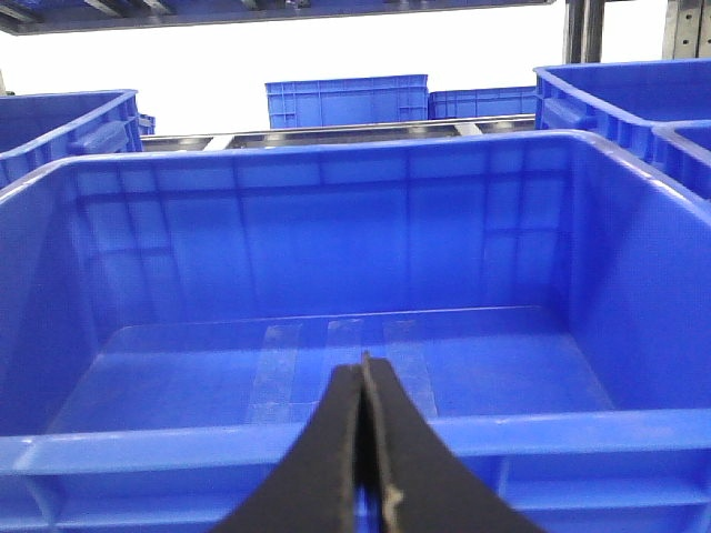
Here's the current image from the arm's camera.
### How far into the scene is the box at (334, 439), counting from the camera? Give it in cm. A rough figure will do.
8 cm

